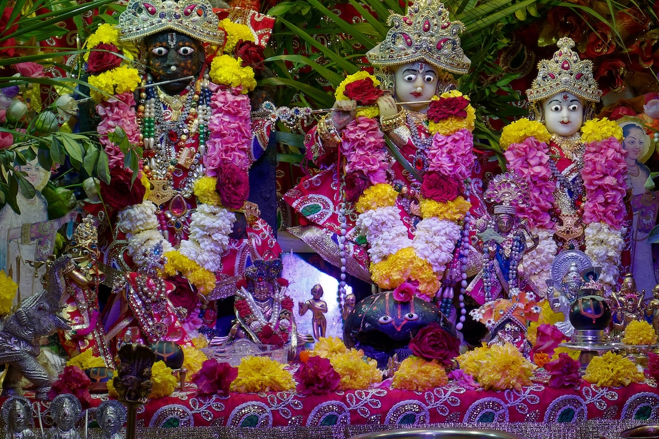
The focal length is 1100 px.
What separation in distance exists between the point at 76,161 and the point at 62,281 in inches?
52.9

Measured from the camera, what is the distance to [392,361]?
4800 mm

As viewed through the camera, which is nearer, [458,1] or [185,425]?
[185,425]

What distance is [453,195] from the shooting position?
5387 millimetres

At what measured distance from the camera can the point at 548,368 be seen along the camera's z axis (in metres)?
4.43

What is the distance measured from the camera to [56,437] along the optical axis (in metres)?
3.82

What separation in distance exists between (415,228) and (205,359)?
128 centimetres

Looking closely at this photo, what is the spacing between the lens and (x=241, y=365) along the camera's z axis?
4.38m

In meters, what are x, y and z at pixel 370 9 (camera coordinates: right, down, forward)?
(0.23, -1.20, 6.26)

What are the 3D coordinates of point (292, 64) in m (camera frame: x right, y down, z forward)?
(-0.21, -0.88, 6.27)

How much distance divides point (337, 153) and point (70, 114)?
2.05 m

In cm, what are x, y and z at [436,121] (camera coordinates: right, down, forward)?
(54, -49, 548)

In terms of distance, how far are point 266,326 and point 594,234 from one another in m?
1.71

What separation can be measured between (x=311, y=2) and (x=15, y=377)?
2712 millimetres

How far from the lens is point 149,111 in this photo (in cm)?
541

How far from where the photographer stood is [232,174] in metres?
5.27

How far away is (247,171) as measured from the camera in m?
5.51

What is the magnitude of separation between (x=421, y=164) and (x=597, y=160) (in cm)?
88

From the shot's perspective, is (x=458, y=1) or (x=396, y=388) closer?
(x=396, y=388)

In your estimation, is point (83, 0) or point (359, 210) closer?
point (83, 0)

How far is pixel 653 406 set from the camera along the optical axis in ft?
14.2
